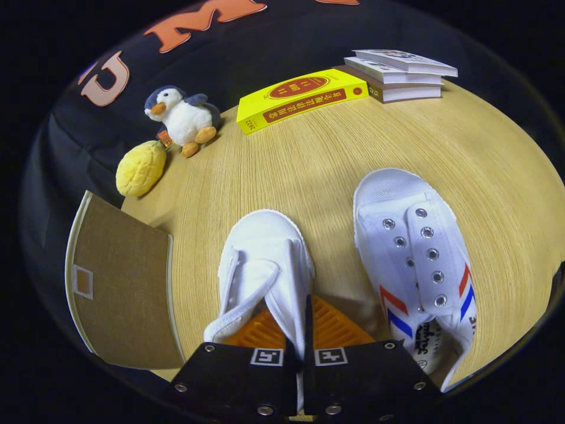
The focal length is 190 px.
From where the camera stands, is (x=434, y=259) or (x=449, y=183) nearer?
(x=434, y=259)

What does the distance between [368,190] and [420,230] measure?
5.9cm

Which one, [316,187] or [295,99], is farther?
[295,99]

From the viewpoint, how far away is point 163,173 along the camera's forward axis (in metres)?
0.44

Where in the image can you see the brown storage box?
(121, 282)

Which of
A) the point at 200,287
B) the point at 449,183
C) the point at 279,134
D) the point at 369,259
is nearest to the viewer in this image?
the point at 369,259

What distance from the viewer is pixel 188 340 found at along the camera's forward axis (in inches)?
7.17

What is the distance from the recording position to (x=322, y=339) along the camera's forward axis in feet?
0.26

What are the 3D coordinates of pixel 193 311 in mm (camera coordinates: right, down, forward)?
(-121, 147, 204)

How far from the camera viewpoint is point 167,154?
19.52 inches

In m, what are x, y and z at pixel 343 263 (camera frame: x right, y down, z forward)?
(0.057, 0.056, 0.171)

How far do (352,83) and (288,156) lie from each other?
0.718ft

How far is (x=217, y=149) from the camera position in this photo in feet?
1.22

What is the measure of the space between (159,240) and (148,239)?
24mm

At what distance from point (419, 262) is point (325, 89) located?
35.1 centimetres

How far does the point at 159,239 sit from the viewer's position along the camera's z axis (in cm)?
25.6

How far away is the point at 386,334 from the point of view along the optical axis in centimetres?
11.8

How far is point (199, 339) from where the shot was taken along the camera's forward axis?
0.18 meters
